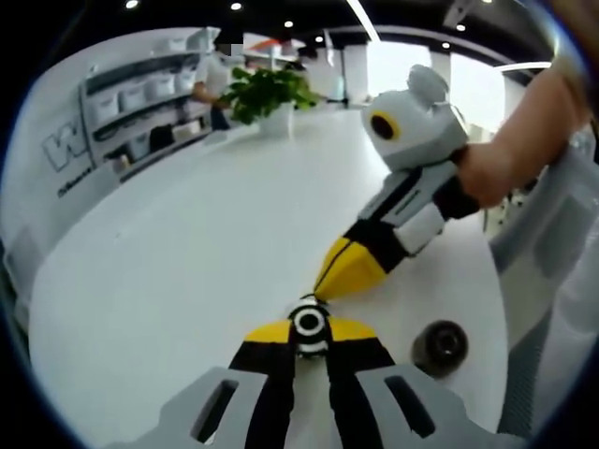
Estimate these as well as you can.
Measured from the camera, pixel 225,246 is 8.6in away.
In the real scene, pixel 268,354 and the small metal wheel at 309,321 are separated by 2.0in, point to point.
The camera is separated from pixel 167,159 by 28.8in.
The range from the camera to the small metal wheel at 309,321 is 4.7in.
Between pixel 268,354 and pixel 211,314, the more distant from the lens is pixel 211,314.
The direct distance between pixel 167,159 and pixel 225,246 works out to 33.0in.
The estimated depth of pixel 256,139 from the camera is 26.3in.
Compared with pixel 222,311, pixel 359,100 is farther from the lens by 154.4in.
